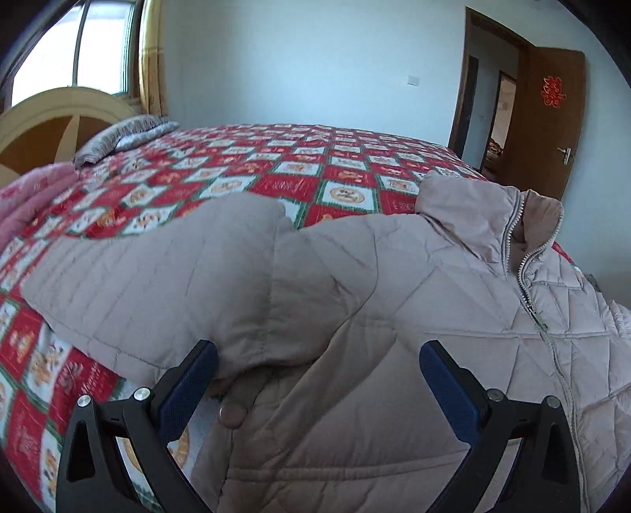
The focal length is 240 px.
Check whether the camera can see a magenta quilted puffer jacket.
Nope
Of the two, the beige quilted jacket at <355, 284> and the point at <168, 165>, which one is farther back?
point at <168, 165>
